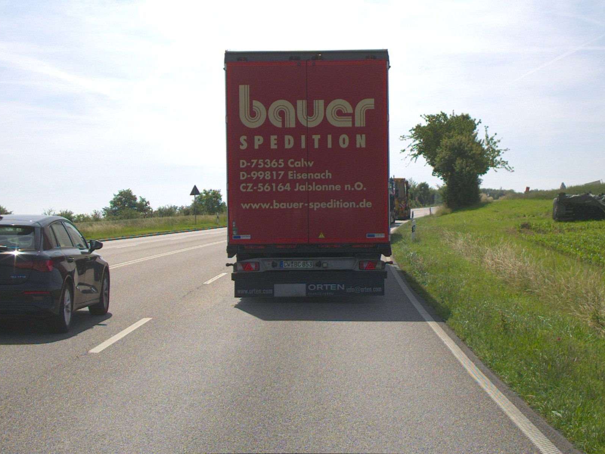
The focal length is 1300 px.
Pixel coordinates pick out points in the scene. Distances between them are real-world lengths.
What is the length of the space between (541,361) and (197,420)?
433cm

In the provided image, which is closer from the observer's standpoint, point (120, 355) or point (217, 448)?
point (217, 448)

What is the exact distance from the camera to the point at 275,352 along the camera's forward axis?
1360 cm

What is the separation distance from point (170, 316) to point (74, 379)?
656 centimetres

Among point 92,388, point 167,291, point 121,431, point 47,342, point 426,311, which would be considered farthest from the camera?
point 167,291

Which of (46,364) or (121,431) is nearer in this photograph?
(121,431)

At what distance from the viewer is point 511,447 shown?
834 centimetres

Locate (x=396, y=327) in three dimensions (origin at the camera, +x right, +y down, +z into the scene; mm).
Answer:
(1202, 1272, 16544)

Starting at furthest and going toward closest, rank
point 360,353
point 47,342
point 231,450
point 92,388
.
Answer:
point 47,342 > point 360,353 > point 92,388 > point 231,450

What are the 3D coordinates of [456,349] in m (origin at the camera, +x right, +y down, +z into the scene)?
(1.65, 1.30, 13.88)

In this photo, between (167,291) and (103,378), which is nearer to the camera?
(103,378)

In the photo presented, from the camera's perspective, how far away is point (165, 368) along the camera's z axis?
12233 millimetres

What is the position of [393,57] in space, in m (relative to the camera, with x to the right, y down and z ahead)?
(1.38, -2.56, 19.73)

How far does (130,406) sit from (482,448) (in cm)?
300

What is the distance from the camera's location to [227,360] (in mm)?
12813

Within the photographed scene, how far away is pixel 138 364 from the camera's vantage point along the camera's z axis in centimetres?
1250

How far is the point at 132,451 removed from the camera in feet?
26.6

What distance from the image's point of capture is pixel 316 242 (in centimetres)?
1981

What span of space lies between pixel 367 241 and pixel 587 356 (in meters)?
7.34

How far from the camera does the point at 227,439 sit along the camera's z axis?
27.9 feet

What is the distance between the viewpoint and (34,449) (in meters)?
8.18

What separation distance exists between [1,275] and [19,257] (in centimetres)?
29

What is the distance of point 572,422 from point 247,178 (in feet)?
37.4
